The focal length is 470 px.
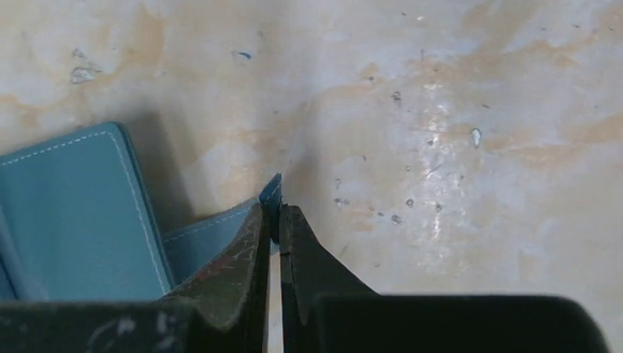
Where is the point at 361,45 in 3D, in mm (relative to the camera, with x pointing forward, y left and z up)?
(154, -17, 44)

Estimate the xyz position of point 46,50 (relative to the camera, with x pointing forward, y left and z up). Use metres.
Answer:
(0.157, 0.093, 0.044)

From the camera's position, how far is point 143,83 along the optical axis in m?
0.158

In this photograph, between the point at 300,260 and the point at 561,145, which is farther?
the point at 561,145

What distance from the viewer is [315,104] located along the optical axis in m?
0.159

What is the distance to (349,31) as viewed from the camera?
6.02 inches

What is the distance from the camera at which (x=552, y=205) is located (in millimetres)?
165

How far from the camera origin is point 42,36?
0.510ft

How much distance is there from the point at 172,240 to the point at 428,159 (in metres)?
0.096

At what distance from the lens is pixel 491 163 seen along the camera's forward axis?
6.37 inches

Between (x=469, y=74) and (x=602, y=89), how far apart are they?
0.144ft

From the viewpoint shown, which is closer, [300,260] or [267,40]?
[300,260]

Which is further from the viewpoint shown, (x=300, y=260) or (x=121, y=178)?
(x=121, y=178)

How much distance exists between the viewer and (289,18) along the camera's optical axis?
0.500 ft

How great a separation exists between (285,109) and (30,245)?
10.9 centimetres

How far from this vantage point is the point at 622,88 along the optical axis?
0.155m

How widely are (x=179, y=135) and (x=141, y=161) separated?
18 mm

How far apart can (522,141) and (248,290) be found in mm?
118

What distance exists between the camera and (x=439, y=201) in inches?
6.52

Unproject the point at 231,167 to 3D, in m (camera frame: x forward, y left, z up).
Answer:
(0.165, 0.029, 0.003)

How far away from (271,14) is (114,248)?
10.1cm
